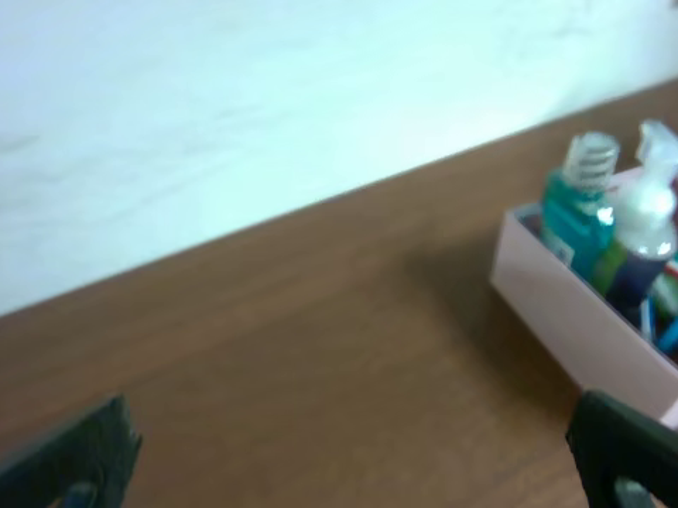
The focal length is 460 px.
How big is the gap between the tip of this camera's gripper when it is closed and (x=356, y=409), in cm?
29.6

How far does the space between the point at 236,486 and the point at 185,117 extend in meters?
0.334

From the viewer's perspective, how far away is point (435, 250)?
50.0 cm

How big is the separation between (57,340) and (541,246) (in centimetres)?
46.5

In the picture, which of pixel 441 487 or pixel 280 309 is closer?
pixel 441 487

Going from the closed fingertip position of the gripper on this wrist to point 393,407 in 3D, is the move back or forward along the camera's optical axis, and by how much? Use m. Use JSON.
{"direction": "forward", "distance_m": 0.279}

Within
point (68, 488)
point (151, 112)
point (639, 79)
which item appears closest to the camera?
point (68, 488)

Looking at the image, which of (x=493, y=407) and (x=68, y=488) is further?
(x=493, y=407)

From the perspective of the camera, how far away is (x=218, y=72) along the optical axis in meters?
0.441

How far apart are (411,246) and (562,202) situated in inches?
7.46

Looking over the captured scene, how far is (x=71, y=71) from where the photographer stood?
0.389 meters

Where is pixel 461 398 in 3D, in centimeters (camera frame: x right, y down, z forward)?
(10.1, 11.9, 37.2)

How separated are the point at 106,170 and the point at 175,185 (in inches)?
2.65

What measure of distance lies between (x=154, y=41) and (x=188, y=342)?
27.3cm

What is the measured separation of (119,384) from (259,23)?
14.00 inches

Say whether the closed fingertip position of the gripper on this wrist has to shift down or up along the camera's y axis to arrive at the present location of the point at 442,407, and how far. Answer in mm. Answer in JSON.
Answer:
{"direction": "down", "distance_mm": 90}

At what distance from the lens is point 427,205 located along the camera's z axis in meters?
0.562

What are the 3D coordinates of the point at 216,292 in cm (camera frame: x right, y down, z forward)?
(-12.8, 4.1, 48.9)

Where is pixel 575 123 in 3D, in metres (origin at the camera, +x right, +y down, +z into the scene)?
(0.354, -0.196, 0.669)

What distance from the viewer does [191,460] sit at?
36.0 centimetres

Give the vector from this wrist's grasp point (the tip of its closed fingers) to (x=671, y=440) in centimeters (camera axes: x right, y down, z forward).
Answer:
(4.8, -0.5, -2.8)

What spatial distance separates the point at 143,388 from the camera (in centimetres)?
41.3

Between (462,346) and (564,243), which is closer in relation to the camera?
(564,243)

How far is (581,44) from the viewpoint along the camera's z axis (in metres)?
0.621

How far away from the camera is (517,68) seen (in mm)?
600

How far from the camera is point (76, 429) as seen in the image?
79mm

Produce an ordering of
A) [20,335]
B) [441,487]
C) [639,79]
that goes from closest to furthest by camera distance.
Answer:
[441,487] < [20,335] < [639,79]
